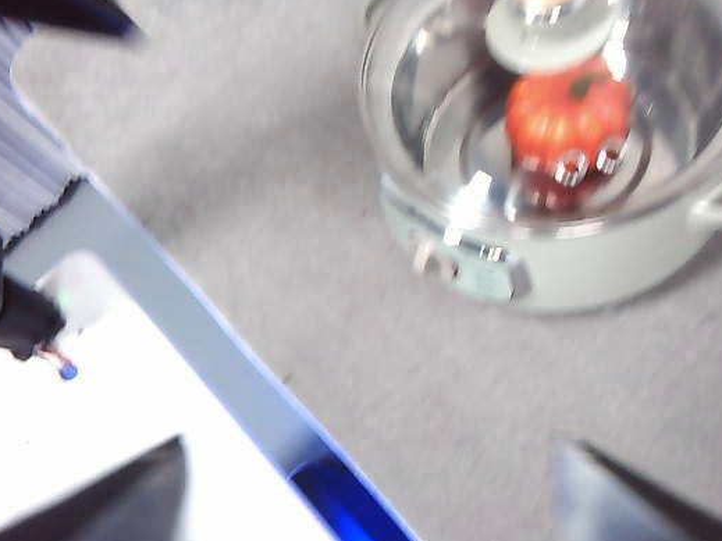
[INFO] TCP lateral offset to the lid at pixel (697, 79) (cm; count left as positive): -21.4
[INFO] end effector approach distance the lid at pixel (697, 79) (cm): 33.1
